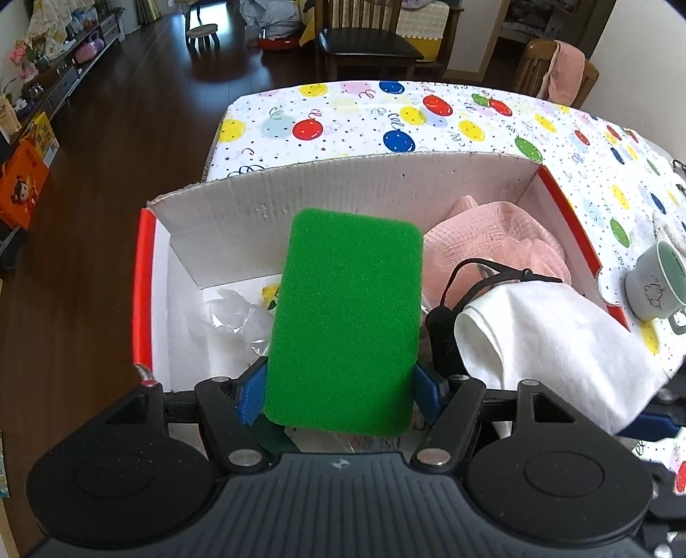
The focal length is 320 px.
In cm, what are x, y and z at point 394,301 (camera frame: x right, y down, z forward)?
(2.3, 0.6, 13.3)

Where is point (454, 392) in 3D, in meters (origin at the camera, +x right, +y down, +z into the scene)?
(0.036, 0.034, 0.094)

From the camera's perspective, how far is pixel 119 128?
1407 mm

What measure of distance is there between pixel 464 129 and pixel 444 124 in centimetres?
2.8

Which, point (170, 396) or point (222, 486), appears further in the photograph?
point (170, 396)

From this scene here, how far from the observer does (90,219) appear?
3.636ft

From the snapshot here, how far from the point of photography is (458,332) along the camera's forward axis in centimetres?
12.3

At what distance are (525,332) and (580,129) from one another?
588mm

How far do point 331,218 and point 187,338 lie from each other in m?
0.118

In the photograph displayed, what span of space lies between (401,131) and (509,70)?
104.14 inches

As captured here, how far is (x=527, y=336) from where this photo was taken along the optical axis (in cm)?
11.3

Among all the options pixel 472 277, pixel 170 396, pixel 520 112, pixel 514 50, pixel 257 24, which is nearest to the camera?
pixel 170 396

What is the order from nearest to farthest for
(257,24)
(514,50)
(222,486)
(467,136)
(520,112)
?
(222,486) < (467,136) < (520,112) < (257,24) < (514,50)

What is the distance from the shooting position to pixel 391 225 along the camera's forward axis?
0.144 m

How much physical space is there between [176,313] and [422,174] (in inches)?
6.90

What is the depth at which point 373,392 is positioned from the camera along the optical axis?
0.409 feet

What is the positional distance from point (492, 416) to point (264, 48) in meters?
2.460

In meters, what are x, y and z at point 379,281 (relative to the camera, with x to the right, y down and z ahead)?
(0.017, -0.002, 0.135)

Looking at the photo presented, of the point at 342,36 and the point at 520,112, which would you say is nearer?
the point at 520,112

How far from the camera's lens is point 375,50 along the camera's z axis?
1.081m

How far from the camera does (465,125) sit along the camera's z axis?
37.2 centimetres

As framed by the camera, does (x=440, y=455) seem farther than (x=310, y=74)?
No

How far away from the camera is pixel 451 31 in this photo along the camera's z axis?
135.1 cm
